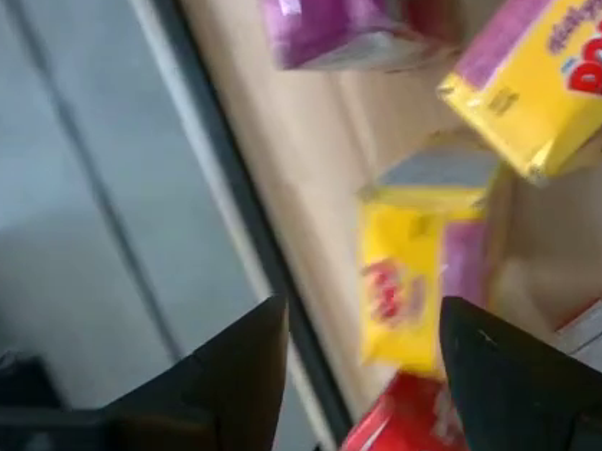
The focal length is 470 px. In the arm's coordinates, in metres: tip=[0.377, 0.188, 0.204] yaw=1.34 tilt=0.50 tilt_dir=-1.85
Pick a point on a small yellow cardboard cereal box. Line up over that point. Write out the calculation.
Small yellow cardboard cereal box: at (434, 213)
Going straight down, the gripper lands at: (422, 263)
Offset right in the image ≈ 0.002 m
Offset up in the image ≈ 0.016 m
Image right, in the arm's axes = (cos(yaw), sin(yaw)) = (cos(1.34), sin(1.34)) = (0.229, 0.973)
Image up, in the arm's axes = (-sin(yaw), cos(yaw)) = (-0.973, 0.229)
Move = offset right * image right + offset up * image up = 0.002 * (0.229, 0.973) + 0.016 * (-0.973, 0.229) = (-0.015, 0.006) m
Goal = tip + move = (0.377, 0.188) + (-0.015, 0.006) = (0.362, 0.194) m
Distance to move = sqrt((-0.015)^2 + 0.006^2) = 0.016 m
Lined up to begin with (within 0.02 m)? 0.016 < 0.02, so yes
